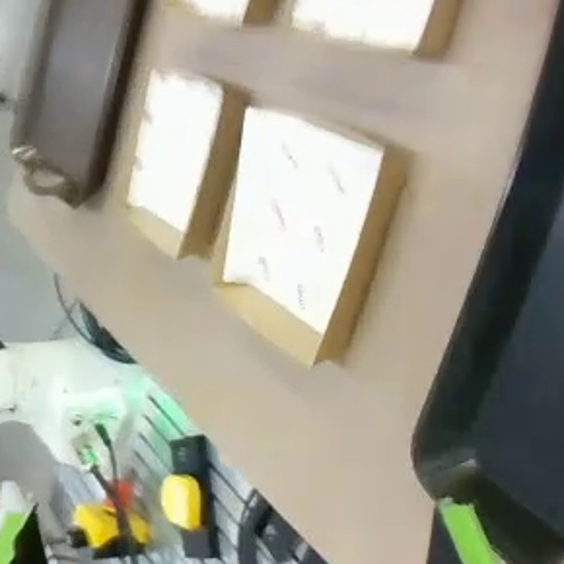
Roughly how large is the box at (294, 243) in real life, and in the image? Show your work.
Actual size ≈ 14.8 cm
Endpoints: (265, 337), (330, 129)
Size in pixels = √((330 − 265)² + (337 − 129)²) = 218 px
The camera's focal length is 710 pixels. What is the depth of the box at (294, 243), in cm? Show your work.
Distance = focal length × actual size / size in pixels = 710 × 14.8 / 218 = 48.2 cm
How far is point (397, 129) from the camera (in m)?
0.42
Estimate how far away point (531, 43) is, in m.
0.33
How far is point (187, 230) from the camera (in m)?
0.57
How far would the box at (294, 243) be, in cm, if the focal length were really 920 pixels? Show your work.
Distance = focal length × actual size / size in pixels = 920 × 14.8 / 218 = 62.5 cm
